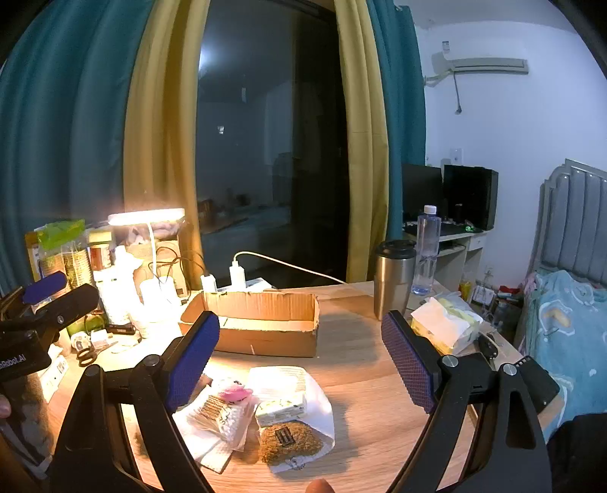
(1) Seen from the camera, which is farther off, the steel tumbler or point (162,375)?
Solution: The steel tumbler.
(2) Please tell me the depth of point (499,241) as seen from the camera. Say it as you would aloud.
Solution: Fifty-six inches.
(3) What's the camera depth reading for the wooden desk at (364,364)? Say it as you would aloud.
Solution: Fourteen inches.
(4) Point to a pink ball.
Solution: Not in view.
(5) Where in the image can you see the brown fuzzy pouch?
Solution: (290,439)
